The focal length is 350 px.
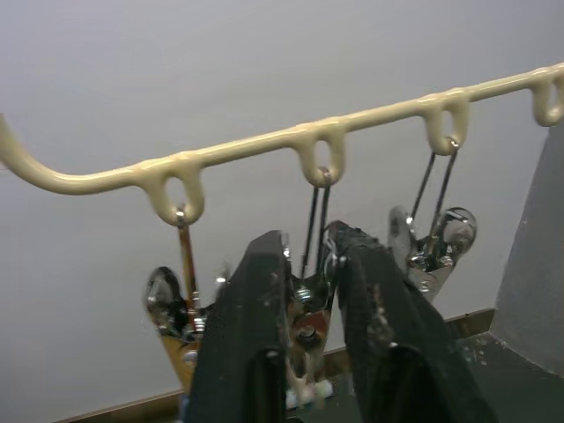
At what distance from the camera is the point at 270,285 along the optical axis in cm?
7.2

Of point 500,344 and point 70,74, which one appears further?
point 500,344

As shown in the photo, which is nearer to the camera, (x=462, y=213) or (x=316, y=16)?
(x=462, y=213)

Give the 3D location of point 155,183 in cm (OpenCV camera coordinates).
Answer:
(-4.1, -0.8, 11.3)

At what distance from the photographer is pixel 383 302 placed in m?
0.067

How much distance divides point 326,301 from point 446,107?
0.282 feet

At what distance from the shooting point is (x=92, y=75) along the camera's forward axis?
57.8 cm

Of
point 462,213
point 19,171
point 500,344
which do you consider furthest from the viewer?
point 500,344

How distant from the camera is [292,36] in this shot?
0.631 meters

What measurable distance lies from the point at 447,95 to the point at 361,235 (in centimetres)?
7.2

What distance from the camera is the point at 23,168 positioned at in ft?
0.359

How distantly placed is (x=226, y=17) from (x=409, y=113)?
0.570m

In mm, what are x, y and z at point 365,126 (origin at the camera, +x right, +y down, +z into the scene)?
(31, -30, 131)

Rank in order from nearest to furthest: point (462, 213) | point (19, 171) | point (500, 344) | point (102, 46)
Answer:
point (19, 171) → point (462, 213) → point (102, 46) → point (500, 344)

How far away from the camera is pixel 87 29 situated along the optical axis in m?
0.554

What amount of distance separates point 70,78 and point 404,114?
2.035 ft

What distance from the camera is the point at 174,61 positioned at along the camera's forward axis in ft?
1.974

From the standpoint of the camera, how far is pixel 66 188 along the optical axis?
4.57 inches

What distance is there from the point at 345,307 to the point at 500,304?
3.904ft

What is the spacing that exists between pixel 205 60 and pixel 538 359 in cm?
115.3

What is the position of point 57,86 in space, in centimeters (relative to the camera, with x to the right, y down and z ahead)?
(-37.0, -19.8, 57.2)

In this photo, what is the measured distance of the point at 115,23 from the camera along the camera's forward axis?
560 millimetres
